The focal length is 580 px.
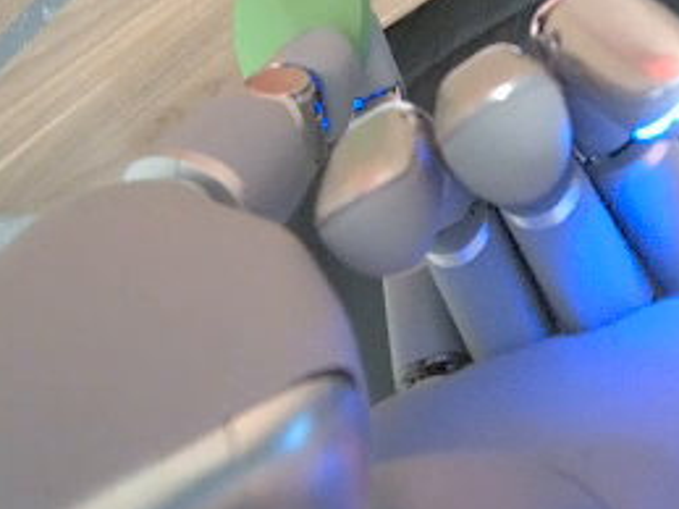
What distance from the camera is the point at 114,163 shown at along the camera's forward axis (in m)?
0.74

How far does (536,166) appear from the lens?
3.08 inches

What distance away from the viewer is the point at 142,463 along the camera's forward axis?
49 mm

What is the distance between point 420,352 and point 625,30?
0.226 ft

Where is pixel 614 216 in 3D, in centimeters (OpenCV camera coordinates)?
(4.6, -0.6, 8.9)

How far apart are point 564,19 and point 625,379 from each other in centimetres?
4.7

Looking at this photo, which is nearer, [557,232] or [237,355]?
[237,355]

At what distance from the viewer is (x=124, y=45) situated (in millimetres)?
516

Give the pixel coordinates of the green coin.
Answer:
(300, 1)

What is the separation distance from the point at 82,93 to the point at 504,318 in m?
0.55

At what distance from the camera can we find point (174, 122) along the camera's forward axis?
67.6 centimetres

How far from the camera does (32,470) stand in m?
0.05

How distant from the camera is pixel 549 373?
76 mm

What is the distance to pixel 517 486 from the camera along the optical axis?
6.3cm

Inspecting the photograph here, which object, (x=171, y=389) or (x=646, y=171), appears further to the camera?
(x=646, y=171)

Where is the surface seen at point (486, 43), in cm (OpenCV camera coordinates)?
(14.4, -19.0, 54.2)

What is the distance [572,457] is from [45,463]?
0.05 metres
